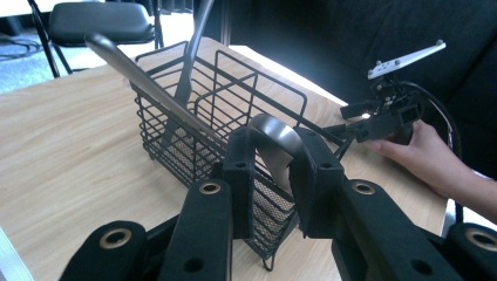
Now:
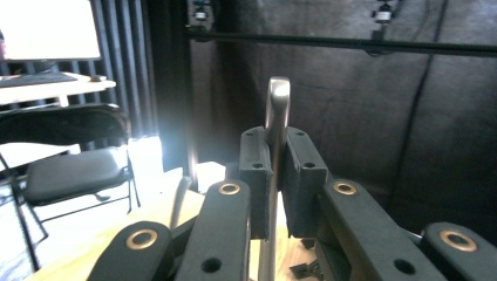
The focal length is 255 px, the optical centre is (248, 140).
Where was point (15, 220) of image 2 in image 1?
[49, 68]
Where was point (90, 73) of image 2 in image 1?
out of view
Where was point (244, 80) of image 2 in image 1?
out of view
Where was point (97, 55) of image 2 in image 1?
out of view
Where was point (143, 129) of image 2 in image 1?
[175, 2]
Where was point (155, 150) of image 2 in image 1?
[186, 27]
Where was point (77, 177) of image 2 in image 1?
[102, 24]
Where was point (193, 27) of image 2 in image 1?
out of view
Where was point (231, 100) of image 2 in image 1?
out of view
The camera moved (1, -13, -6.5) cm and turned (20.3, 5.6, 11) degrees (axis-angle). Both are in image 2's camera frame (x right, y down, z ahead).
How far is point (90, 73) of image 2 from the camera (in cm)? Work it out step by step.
In image 1: out of view, so can't triangulate
Depth ~ 196.0 cm
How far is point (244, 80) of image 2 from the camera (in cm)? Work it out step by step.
In image 1: out of view, so can't triangulate
Depth ~ 143.5 cm
